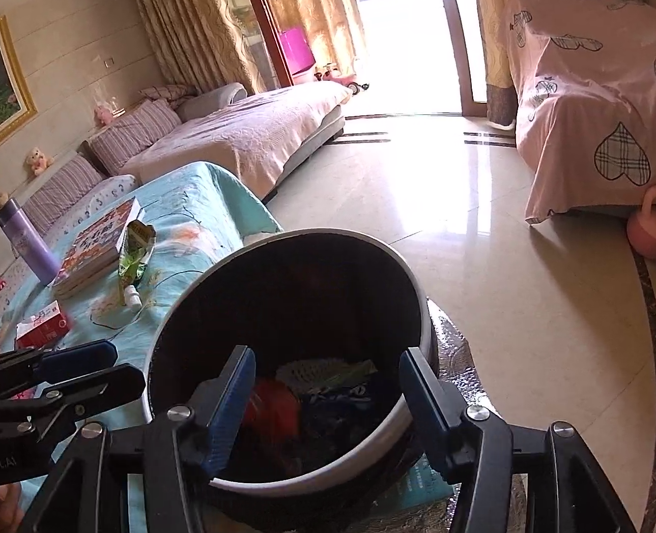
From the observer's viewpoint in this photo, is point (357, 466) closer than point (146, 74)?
Yes

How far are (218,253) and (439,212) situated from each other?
35.40 inches

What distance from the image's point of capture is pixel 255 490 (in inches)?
4.62

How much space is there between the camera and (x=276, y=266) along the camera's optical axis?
27.5cm

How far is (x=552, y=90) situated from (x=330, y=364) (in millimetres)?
990

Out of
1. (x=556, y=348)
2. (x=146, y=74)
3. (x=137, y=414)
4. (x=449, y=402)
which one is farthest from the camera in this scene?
(x=146, y=74)

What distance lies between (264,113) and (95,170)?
4.578ft

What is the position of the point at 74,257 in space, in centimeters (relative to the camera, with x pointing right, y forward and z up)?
(-43.8, 41.3, 1.8)

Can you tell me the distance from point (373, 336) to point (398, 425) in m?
0.156

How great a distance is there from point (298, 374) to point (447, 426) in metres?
0.277

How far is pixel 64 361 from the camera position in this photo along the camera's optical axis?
134 mm

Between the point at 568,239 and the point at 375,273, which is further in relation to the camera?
the point at 568,239

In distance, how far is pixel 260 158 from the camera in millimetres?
1254

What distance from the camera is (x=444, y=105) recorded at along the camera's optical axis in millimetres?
1968

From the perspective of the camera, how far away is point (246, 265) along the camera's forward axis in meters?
0.269

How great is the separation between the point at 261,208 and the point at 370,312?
22.84 inches

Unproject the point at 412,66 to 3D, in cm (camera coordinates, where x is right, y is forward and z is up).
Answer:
(85.8, 262.2, 202.1)

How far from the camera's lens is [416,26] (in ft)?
7.666

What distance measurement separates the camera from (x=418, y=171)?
1.343 m

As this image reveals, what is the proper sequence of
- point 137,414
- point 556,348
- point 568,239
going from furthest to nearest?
point 568,239, point 556,348, point 137,414

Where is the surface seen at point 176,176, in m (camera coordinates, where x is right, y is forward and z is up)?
(-0.325, 0.600, 0.194)

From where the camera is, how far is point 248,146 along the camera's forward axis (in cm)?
120.6

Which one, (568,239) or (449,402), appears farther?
(568,239)
